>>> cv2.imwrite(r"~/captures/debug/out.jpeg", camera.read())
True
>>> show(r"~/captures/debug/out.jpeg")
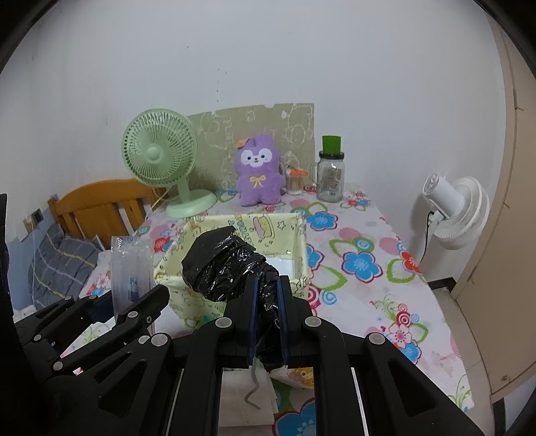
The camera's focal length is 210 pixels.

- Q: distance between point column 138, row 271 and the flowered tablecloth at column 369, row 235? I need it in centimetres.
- 44 centimeters
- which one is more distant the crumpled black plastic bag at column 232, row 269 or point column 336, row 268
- point column 336, row 268
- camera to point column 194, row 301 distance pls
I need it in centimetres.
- 25 centimeters
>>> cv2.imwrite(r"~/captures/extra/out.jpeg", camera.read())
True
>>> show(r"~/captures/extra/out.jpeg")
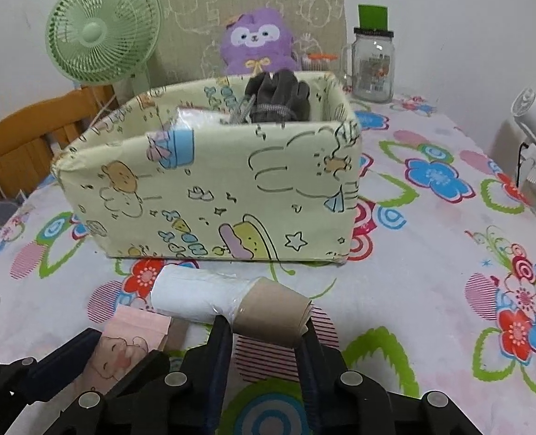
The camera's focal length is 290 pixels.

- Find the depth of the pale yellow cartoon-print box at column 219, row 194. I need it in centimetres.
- 16 centimeters
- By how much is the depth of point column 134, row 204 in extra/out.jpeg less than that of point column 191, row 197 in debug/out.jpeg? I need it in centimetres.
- 47 centimeters
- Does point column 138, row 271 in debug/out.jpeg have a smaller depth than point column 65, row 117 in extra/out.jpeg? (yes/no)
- yes
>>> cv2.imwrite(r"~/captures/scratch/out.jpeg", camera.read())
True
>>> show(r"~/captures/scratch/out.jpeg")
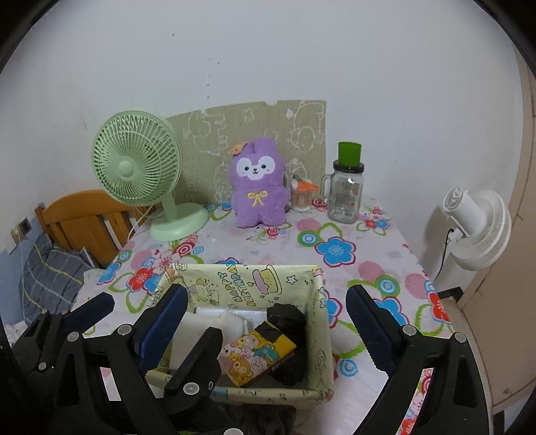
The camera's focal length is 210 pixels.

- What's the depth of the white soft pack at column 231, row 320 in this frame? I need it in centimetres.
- 22 centimeters
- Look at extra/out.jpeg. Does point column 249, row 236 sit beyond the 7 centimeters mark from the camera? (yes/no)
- yes
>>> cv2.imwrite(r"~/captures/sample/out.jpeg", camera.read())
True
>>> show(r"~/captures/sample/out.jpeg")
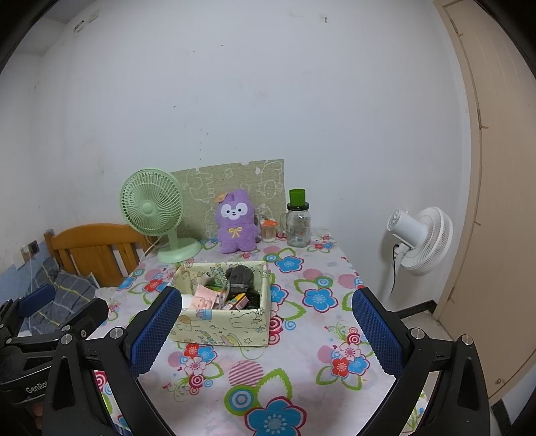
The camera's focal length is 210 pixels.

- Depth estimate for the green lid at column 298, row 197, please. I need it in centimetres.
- 63 centimeters
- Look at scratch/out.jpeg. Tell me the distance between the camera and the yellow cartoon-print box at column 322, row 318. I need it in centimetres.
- 18 centimeters
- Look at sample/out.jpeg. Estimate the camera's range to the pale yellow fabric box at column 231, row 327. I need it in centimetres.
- 31 centimeters
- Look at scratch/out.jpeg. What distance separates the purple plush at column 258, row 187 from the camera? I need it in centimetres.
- 45 centimeters
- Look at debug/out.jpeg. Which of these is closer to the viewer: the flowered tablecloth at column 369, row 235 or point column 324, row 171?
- the flowered tablecloth at column 369, row 235
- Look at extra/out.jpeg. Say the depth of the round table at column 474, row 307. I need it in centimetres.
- 15 centimeters
